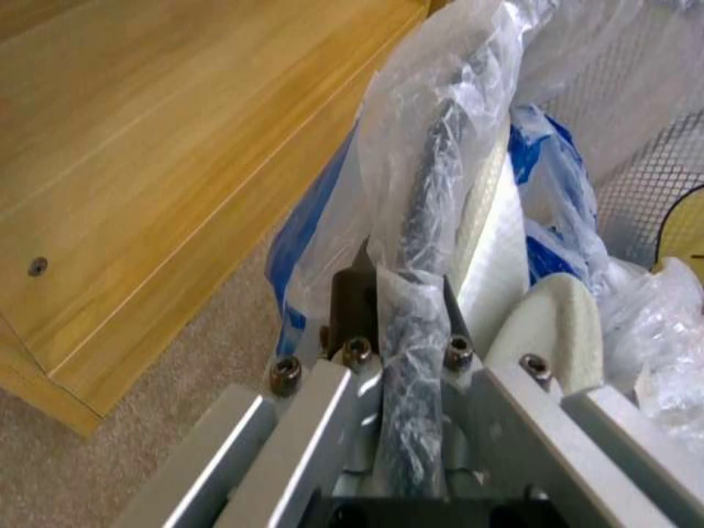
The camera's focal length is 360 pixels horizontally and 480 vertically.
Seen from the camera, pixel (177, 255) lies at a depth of 318 mm.
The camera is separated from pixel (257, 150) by 371 mm.
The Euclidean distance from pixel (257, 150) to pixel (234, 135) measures 28 mm.
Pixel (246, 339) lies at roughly 386 mm from the camera.
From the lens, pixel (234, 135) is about 372 mm away.
